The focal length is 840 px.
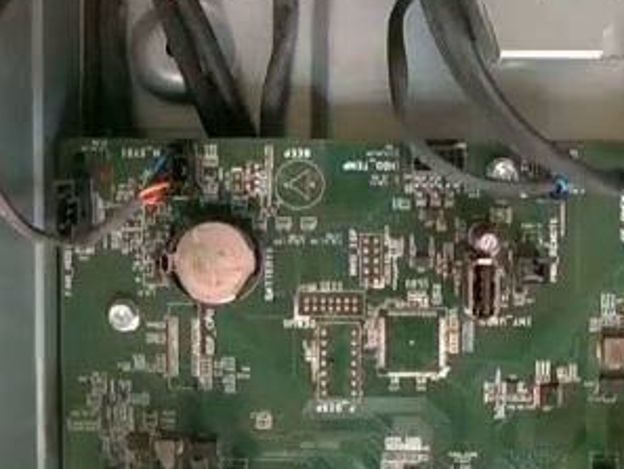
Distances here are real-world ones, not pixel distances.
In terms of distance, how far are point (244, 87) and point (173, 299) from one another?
0.059 metres

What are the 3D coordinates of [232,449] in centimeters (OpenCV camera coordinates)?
(-2.0, 5.4, 21.5)

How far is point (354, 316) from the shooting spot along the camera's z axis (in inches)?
8.26

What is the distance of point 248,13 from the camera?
22.4 cm

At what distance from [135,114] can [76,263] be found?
43 millimetres

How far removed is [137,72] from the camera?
0.742 feet

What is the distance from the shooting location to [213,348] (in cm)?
21.4

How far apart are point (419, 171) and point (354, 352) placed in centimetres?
4.8

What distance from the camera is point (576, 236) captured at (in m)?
0.203

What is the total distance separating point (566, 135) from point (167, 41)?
4.21 inches

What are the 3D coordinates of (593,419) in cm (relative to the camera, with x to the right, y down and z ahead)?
(7.1, 4.7, 20.6)

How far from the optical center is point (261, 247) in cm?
21.1

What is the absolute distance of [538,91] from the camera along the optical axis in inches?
8.40

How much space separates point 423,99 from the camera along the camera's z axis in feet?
0.713

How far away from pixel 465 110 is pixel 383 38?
0.029 metres

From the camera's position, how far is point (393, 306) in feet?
0.685

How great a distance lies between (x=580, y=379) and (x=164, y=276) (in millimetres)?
107

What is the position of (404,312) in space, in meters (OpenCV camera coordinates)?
(0.023, 0.019, 0.209)
